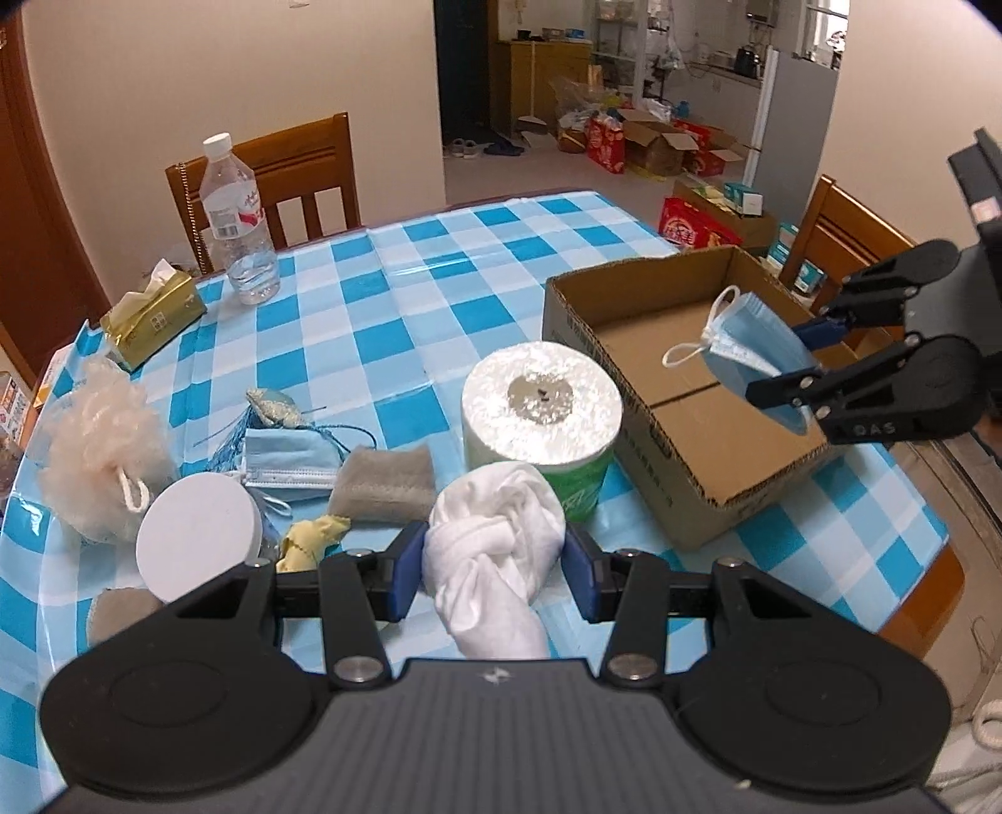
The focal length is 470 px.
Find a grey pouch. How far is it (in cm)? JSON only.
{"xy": [381, 484], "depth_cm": 33.1}
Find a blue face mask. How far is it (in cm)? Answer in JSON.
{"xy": [746, 343], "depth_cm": 23.5}
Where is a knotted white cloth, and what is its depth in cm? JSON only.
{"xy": [495, 535], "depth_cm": 13.6}
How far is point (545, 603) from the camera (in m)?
0.296
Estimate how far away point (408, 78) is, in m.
1.629
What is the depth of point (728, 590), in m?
0.081
